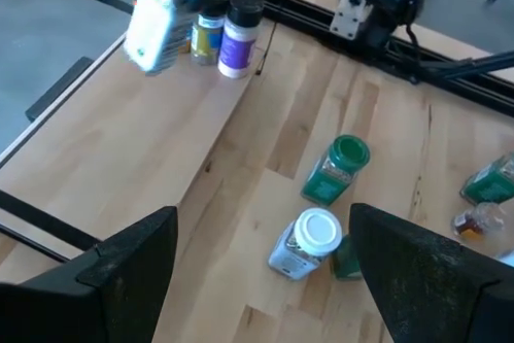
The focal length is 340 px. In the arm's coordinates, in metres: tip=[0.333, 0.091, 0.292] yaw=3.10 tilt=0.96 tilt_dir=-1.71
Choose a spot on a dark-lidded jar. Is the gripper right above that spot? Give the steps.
Dark-lidded jar: pixel (345, 158)
Spot straight below the gripper: (202, 335)
Error right in the image: about 0.145 m
Error up in the image: about 0.166 m
Image right, in the arm's axes = (cos(yaw), sin(yaw)) = (cos(3.10), sin(3.10)) = (-0.999, 0.042)
Image up, in the arm's axes = (-sin(yaw), cos(yaw)) = (-0.042, -0.999)
Move = error right * image right + error up * image up = 0.145 * (-0.999, 0.042) + 0.166 * (-0.042, -0.999) = (-0.152, -0.160) m
Target = tip + move = (0.333, 0.091) + (-0.152, -0.160) = (0.181, -0.069) m
Length of the move = sqrt((-0.152)^2 + (-0.160)^2) = 0.221 m
Lined up (within 0.02 m)? 0.221 >= 0.02, so no
